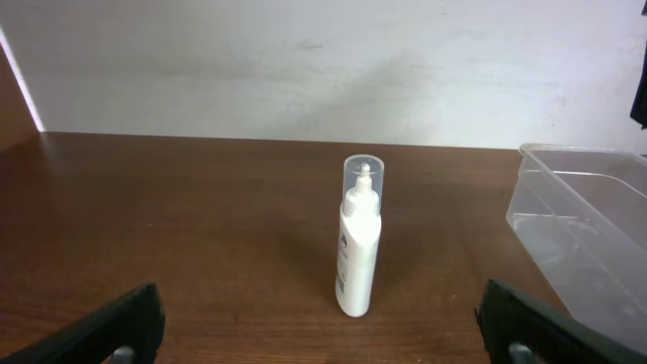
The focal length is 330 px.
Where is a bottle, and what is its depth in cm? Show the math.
Pixel: (360, 220)
Endpoints: (339, 234), (378, 237)
Apparent size = sqrt((378 - 339)^2 + (237 - 234)^2) = 39 px
True size ≈ 2.9 cm
Distance from the camera = focal length * true size / apparent size = 330 * 2.9 / 39 = 24.5 cm
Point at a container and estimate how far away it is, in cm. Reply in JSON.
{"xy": [576, 216], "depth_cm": 29.0}
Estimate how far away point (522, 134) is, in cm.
60.9
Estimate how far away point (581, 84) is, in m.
0.561
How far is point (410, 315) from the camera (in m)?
0.293
